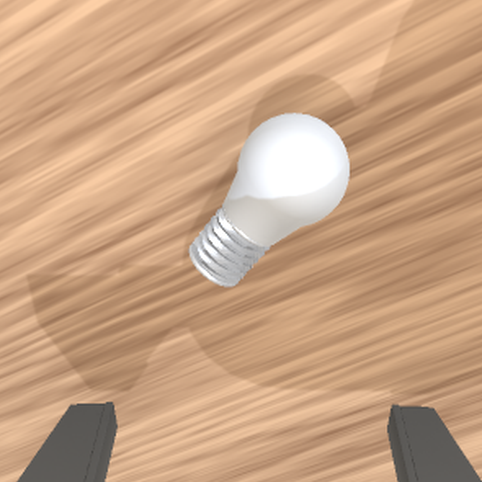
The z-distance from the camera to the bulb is 10.4 centimeters.
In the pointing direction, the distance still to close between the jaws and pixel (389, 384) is 0.9 centimeters.
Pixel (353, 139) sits 6.7 centimeters from the gripper's fingertips.
